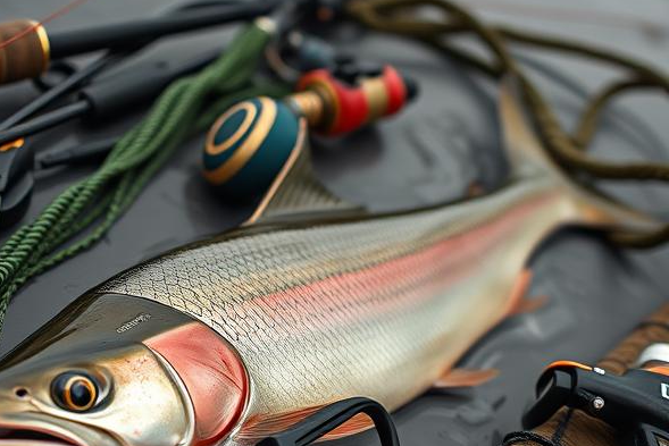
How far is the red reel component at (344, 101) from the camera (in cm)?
52.2
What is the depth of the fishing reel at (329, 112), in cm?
44.9
